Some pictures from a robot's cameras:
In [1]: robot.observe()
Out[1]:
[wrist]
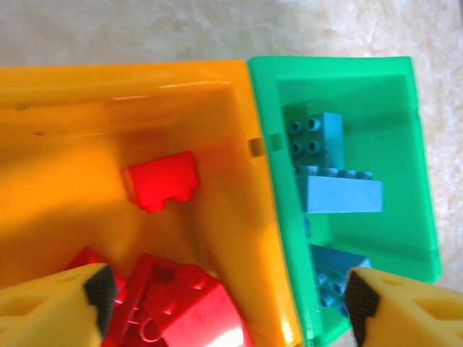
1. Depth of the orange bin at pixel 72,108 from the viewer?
approximately 93 millimeters
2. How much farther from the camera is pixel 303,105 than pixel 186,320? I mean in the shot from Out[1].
approximately 86 millimeters
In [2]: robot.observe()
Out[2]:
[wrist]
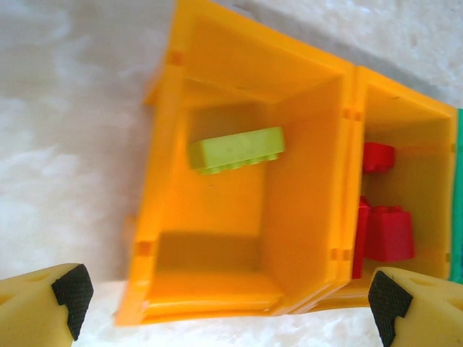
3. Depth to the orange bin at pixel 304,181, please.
approximately 197 millimeters
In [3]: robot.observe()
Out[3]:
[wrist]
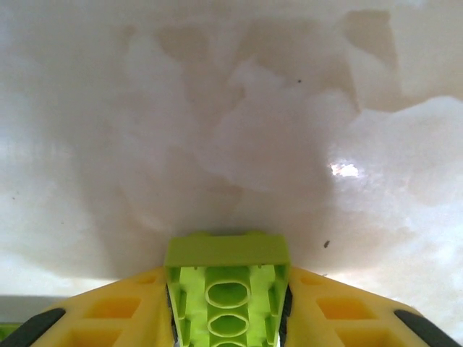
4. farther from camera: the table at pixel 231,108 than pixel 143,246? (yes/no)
no
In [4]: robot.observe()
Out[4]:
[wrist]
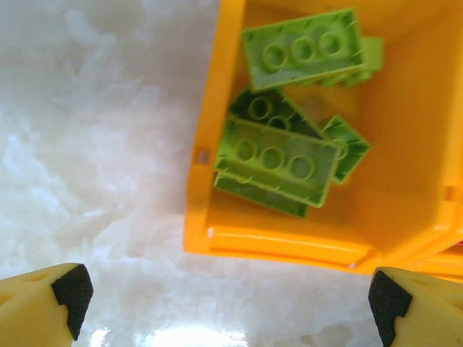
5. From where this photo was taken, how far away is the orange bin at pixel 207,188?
approximately 119 millimeters
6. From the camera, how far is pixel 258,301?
approximately 203 millimeters
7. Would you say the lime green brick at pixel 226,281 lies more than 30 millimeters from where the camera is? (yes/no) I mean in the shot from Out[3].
yes
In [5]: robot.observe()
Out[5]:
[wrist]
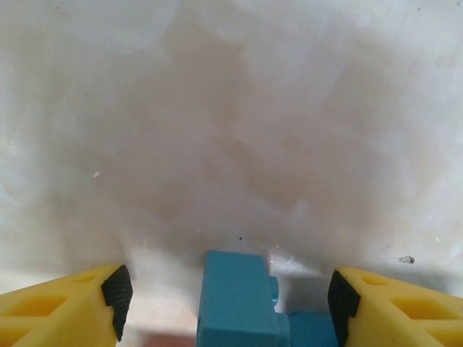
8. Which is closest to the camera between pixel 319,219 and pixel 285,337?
pixel 285,337
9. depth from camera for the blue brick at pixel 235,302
approximately 75 millimeters
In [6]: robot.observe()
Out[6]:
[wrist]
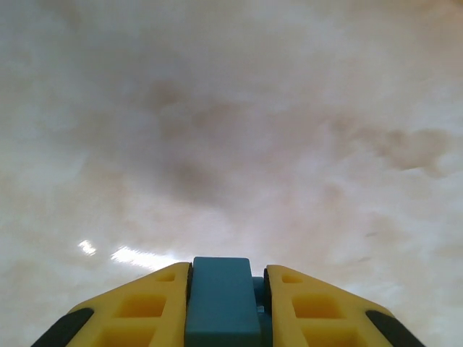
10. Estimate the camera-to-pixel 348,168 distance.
approximately 163 millimeters
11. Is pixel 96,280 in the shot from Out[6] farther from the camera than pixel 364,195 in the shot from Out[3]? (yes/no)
yes
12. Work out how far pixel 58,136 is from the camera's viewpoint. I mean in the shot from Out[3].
approximately 66 millimeters
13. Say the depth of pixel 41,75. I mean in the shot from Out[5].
approximately 77 millimeters
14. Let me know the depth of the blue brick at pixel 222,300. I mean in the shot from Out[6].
approximately 75 millimeters
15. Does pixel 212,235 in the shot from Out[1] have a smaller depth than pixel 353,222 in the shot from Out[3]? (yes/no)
no
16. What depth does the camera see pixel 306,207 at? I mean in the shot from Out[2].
approximately 191 millimeters
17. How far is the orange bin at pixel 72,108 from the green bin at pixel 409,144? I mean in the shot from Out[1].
approximately 195 millimeters
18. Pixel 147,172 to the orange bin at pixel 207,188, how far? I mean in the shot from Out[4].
approximately 86 millimeters
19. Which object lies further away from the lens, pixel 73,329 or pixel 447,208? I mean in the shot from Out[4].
pixel 447,208
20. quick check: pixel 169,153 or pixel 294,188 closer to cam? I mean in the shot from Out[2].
pixel 169,153
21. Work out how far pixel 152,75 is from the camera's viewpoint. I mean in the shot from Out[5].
approximately 78 millimeters
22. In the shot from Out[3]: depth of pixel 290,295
approximately 73 millimeters
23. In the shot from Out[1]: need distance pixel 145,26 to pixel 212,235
approximately 130 millimeters
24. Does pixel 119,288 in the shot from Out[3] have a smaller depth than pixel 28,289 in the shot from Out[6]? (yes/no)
yes
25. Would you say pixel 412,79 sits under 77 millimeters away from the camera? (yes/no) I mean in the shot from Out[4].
no
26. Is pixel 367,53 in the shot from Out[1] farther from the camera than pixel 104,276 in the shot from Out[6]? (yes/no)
yes
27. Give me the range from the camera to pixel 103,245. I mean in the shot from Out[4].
approximately 191 millimeters
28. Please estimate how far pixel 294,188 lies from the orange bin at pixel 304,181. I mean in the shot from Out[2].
approximately 11 millimeters
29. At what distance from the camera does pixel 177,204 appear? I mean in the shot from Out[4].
approximately 195 millimeters
